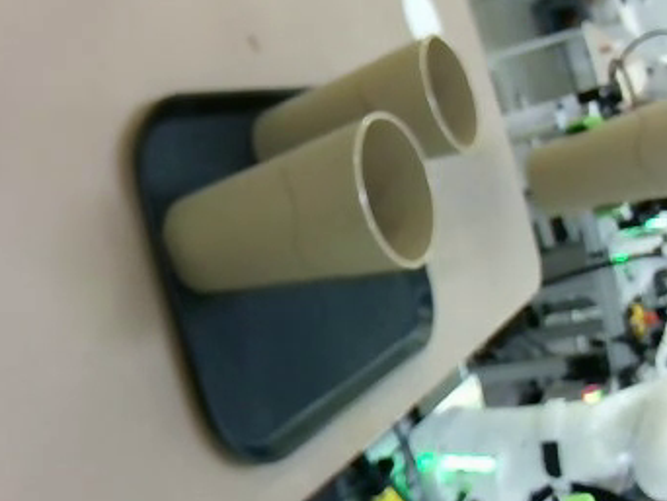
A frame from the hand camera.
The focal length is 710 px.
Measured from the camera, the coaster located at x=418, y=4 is 34.4 inches away.
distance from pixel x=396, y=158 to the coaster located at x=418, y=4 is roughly 20.9 inches
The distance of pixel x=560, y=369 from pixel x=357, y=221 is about 90.8 inches.
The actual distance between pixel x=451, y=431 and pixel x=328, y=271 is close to 25.1 inches.
